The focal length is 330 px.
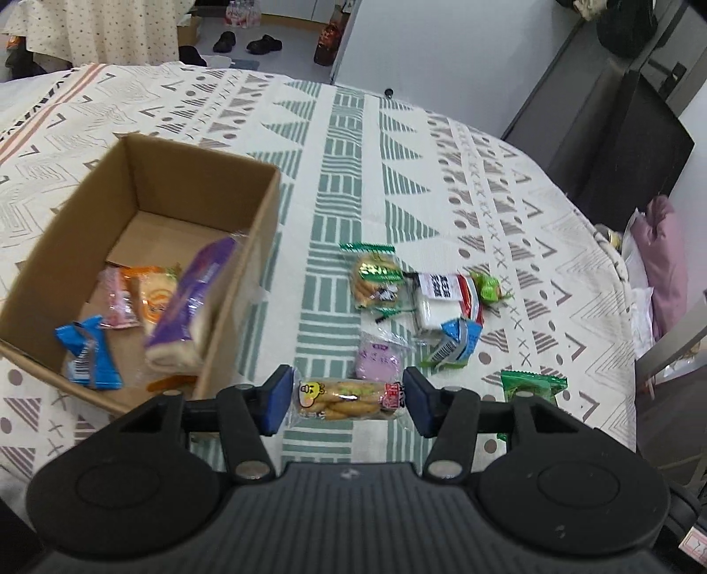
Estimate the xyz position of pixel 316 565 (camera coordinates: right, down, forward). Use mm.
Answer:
(-5, 41, 37)

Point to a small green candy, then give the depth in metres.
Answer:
[488, 287], 0.332 metres

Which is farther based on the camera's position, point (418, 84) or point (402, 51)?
point (418, 84)

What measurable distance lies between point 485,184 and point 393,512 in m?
0.528

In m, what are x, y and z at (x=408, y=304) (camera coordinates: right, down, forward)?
(0.056, 0.009, 0.308)

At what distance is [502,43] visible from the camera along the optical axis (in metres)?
1.022

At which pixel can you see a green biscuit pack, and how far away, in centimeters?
(376, 283), 29.8 centimeters

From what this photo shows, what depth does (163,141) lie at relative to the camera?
0.703 feet

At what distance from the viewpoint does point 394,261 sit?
1.069 feet

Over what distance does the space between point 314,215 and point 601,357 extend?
1.393 feet

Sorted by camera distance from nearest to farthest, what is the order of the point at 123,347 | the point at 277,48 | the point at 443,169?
the point at 123,347 → the point at 443,169 → the point at 277,48

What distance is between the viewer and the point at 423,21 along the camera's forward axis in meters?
1.004

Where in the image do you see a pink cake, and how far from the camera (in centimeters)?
[380,360], 25.8 centimeters

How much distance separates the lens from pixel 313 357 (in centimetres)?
26.8

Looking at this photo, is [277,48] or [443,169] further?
[277,48]

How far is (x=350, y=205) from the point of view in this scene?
1.228 feet

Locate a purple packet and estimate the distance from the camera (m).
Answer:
[190,300], 0.193 m

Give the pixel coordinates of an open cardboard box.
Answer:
[261, 247]

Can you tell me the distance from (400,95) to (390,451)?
1565 mm

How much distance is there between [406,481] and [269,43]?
2.111m

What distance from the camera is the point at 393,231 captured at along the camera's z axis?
371mm

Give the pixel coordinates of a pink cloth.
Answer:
(663,265)

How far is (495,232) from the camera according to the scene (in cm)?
42.7
